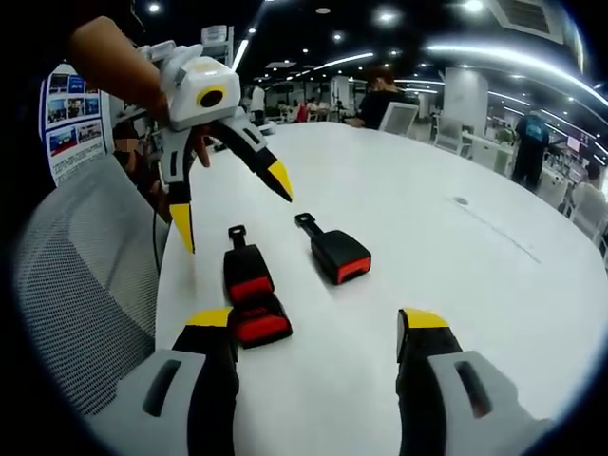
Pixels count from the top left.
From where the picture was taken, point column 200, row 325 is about 77 millimeters away.
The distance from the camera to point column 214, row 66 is 125 millimeters.
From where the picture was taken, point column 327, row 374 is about 135 millimeters away.
